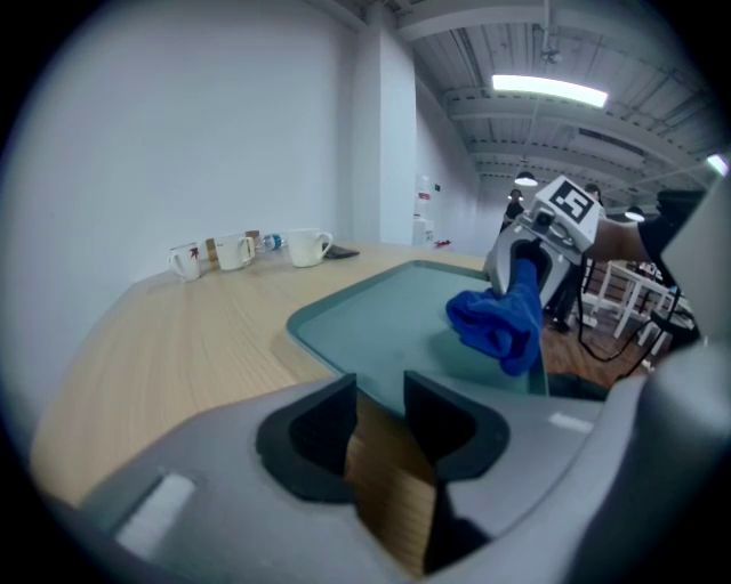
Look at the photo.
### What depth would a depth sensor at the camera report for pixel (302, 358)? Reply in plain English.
The image puts pixel (302, 358) at a depth of 14.4 cm.

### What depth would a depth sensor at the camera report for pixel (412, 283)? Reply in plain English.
The image puts pixel (412, 283) at a depth of 30.5 cm.

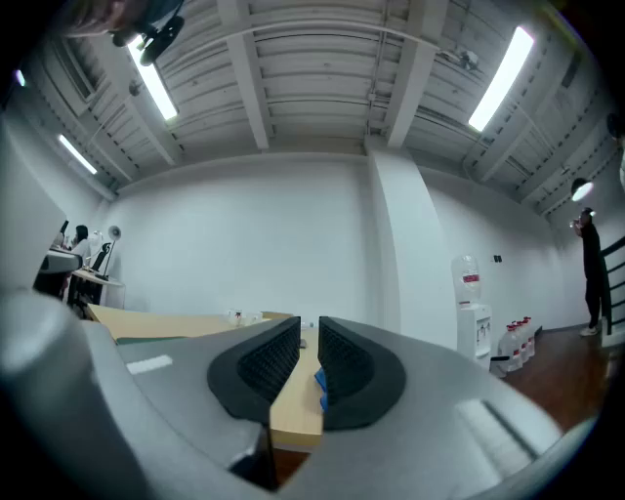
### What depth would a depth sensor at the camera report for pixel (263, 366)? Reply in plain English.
The image puts pixel (263, 366) at a depth of 6.3 cm.

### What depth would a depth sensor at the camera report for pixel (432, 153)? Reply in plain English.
The image puts pixel (432, 153) at a depth of 159.2 cm.

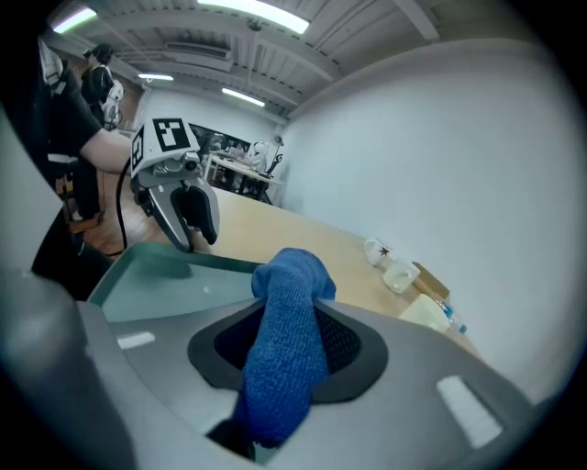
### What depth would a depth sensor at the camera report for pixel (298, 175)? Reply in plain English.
The image puts pixel (298, 175) at a depth of 218.0 cm.

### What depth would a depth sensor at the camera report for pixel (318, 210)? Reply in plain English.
The image puts pixel (318, 210) at a depth of 156.6 cm.

